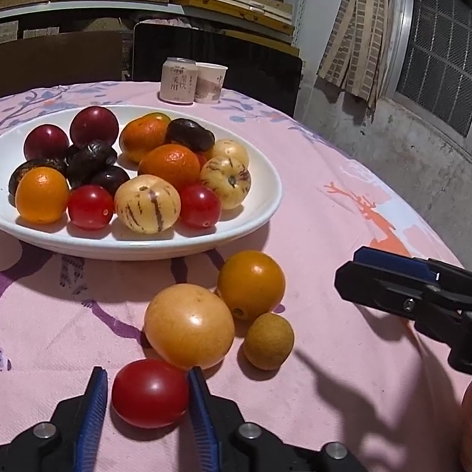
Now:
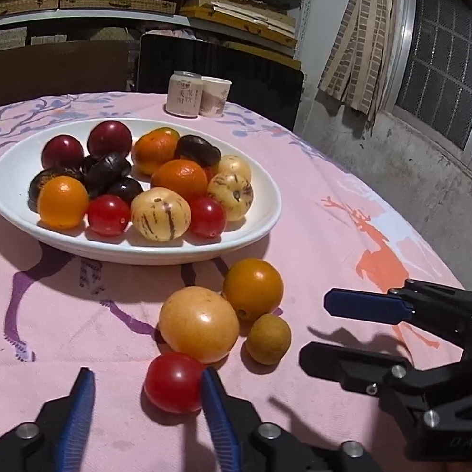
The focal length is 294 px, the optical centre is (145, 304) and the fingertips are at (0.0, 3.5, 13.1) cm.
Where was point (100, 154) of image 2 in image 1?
[83, 142]
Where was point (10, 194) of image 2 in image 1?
out of view
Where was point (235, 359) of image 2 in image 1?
[230, 365]
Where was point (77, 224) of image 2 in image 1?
[58, 218]
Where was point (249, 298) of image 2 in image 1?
[246, 295]
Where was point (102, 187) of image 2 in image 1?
[84, 177]
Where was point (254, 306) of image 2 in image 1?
[252, 304]
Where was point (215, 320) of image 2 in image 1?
[206, 323]
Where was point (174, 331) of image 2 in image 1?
[160, 335]
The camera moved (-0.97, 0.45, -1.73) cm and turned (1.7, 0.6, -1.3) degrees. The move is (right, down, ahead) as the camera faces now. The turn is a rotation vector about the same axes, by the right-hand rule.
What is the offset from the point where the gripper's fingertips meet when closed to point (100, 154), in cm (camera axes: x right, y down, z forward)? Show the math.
Match in image 1: (83, 142)
Lens distortion: too large to triangulate
Estimated depth ≈ 21.5 cm
Right of the camera ≈ -3.7 cm
Down from the camera ≈ -12.2 cm
From the fingertips = (right, down, depth) - fingertips = (-3.7, -12.2, 21.5) - (0.0, 3.5, 13.1) = (-3.7, -15.7, 8.4) cm
Between the fingers? no
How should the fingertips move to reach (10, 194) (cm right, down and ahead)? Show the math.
Match in image 1: out of view, so can't triangulate
Estimated depth ≈ 20.9 cm
Right of the camera ≈ -11.0 cm
Down from the camera ≈ -9.0 cm
From the fingertips = (right, down, depth) - fingertips = (-11.0, -9.0, 20.9) - (0.0, 3.5, 13.1) = (-11.0, -12.5, 7.8) cm
Between the fingers? no
